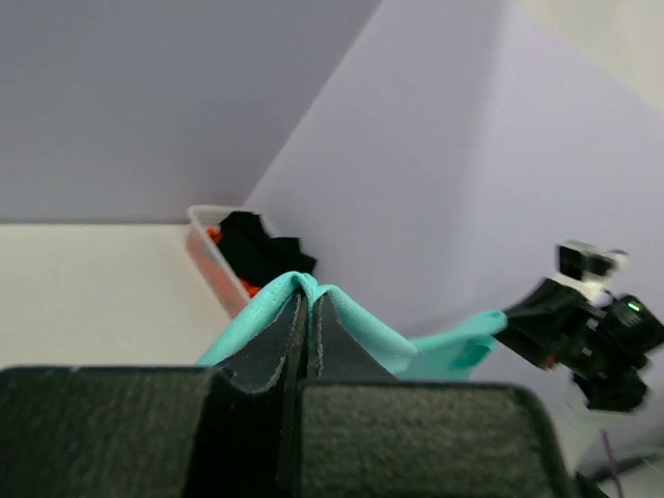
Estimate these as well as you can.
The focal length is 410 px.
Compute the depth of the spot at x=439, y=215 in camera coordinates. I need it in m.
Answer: I'd say 0.913 m.
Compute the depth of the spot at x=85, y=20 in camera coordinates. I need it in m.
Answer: I'd say 0.604 m.
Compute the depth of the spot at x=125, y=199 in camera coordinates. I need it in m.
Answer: I'd say 0.924 m.
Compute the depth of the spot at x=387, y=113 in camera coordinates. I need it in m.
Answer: I'd say 0.963 m.
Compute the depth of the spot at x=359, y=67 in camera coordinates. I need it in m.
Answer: I'd say 0.993 m.
